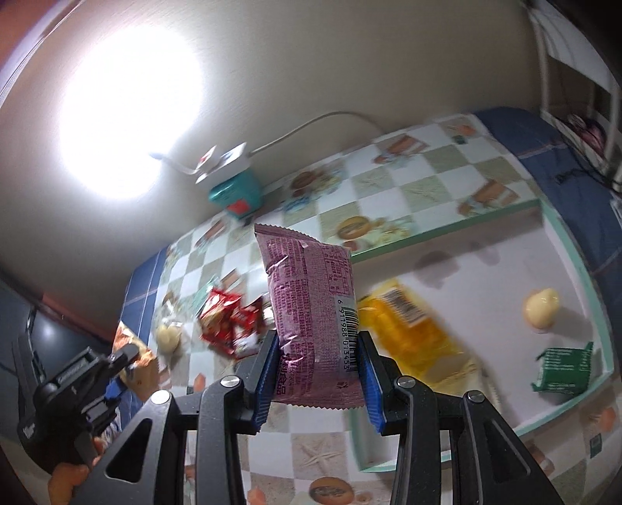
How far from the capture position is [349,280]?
0.123m

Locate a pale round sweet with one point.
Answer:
(542,306)

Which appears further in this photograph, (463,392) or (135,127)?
(135,127)

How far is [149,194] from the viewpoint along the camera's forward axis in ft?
1.476

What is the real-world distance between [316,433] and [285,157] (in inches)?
18.07

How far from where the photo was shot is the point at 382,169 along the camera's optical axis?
0.356 m

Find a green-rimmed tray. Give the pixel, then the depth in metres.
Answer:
(446, 229), 0.237 metres

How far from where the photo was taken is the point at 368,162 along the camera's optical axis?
1.232ft

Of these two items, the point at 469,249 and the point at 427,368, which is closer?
the point at 427,368

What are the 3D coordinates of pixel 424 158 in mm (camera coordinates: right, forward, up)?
(177, 327, 188)

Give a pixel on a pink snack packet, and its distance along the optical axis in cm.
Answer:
(313,310), 10.8 cm

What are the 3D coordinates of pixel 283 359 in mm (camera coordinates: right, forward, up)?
(-14, 103, -38)

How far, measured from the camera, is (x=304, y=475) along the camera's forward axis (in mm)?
197

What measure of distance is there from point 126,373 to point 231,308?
0.175m

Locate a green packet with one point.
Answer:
(563,365)

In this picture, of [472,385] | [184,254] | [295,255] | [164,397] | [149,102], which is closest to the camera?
[164,397]

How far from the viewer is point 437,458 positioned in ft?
0.136

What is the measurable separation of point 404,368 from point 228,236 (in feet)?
1.330

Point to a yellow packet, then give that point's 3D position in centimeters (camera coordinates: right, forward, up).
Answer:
[411, 333], at (8.4, 19.1, -5.2)

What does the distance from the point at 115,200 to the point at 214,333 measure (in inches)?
18.66

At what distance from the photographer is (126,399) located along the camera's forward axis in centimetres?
39.1

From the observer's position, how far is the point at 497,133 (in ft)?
0.925
